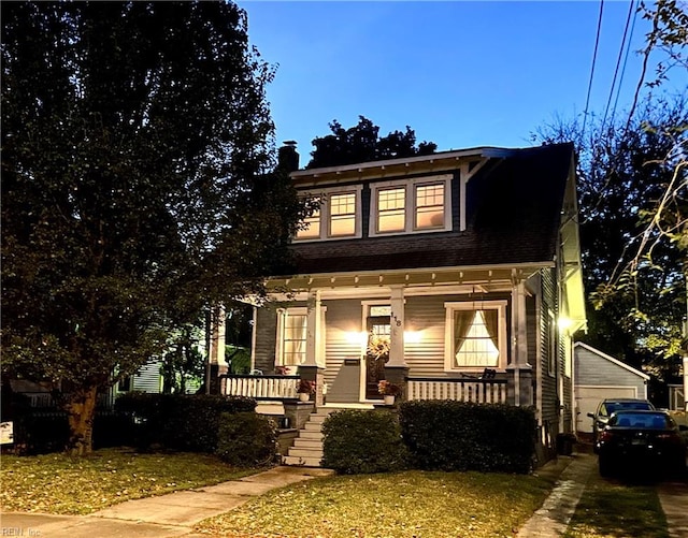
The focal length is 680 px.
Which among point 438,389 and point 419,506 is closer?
point 419,506

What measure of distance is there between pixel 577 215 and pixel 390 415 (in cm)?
901

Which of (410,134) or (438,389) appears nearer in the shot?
(438,389)

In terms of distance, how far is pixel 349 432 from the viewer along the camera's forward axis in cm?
1220

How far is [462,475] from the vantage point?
38.7 feet

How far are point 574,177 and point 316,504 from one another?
12756 mm

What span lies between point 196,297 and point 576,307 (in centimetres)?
1611

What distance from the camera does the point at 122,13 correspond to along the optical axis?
459 inches

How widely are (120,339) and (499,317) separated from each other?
8331 millimetres

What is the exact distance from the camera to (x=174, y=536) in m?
7.34

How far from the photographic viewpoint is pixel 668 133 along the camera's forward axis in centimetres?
616

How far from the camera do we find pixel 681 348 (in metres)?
18.2

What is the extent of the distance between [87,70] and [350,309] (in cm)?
845

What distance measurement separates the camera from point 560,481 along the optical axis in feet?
42.9

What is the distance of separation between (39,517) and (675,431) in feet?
39.6

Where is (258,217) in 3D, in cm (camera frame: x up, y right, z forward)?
(94, -156, 1238)

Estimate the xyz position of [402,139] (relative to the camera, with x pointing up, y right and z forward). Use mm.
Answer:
(7558, 3404, 39344)

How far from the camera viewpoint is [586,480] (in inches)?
528

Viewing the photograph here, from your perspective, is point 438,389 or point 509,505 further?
point 438,389

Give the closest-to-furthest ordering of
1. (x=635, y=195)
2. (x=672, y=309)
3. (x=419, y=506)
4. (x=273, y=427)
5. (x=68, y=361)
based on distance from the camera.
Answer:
(x=419, y=506)
(x=68, y=361)
(x=273, y=427)
(x=672, y=309)
(x=635, y=195)

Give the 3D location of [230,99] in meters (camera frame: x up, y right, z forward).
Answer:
(3.22, -2.15, 12.85)

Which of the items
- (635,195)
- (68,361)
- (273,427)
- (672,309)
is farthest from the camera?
(635,195)

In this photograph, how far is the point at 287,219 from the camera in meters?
14.0
